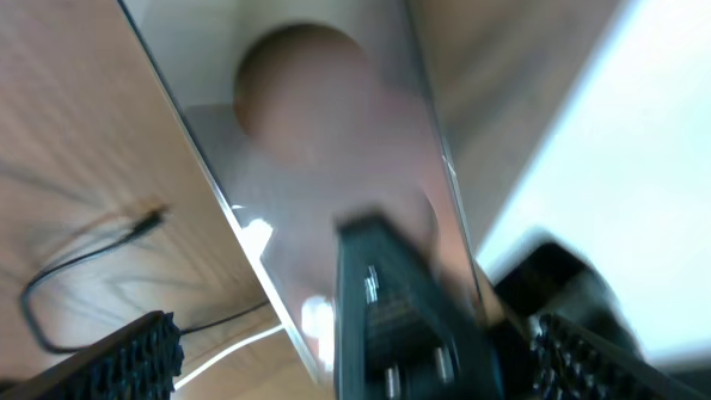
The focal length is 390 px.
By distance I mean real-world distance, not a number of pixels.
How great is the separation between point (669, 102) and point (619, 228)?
0.754 ft

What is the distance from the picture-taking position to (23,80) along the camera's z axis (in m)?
0.182

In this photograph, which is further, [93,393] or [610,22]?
[610,22]

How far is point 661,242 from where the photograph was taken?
1.725ft

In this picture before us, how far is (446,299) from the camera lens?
0.420 feet

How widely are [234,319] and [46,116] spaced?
411 mm

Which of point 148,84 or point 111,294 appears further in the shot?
point 111,294

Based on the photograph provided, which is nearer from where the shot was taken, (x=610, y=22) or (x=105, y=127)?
(x=105, y=127)

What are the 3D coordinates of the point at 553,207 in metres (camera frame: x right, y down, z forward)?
(0.365, 0.013, 0.700)

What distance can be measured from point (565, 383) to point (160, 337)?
0.308ft

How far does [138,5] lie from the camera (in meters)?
0.180

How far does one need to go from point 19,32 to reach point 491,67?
0.342 m

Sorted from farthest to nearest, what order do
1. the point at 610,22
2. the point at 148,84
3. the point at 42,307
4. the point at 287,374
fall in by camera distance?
the point at 287,374, the point at 610,22, the point at 42,307, the point at 148,84

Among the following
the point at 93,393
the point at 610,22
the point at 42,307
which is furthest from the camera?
the point at 610,22

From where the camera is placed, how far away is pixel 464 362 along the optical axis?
132 mm

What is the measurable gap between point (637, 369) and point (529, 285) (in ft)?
0.358

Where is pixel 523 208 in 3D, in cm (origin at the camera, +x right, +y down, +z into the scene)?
(34.9, 1.7, 79.1)

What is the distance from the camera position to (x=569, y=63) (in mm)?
442

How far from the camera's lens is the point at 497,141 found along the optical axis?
521mm

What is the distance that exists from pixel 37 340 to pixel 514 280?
40.8cm

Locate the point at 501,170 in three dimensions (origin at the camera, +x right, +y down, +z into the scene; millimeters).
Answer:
(236, -48, 621)

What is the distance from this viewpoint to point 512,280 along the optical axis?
0.179 meters

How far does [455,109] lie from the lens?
0.395m
